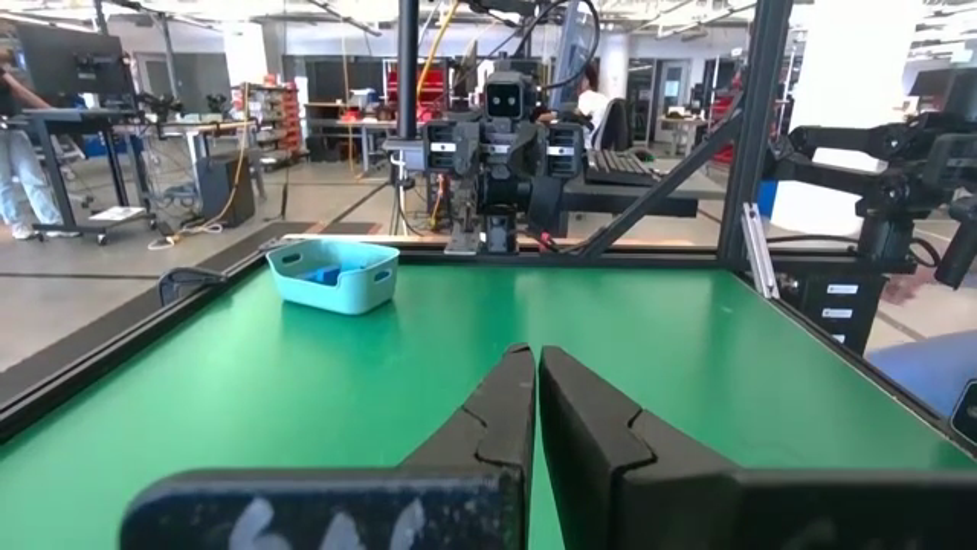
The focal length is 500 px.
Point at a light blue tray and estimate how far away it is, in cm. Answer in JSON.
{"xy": [361, 291], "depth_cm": 57.7}
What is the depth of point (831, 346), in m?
0.54
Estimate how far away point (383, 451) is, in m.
0.34
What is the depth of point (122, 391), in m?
0.42
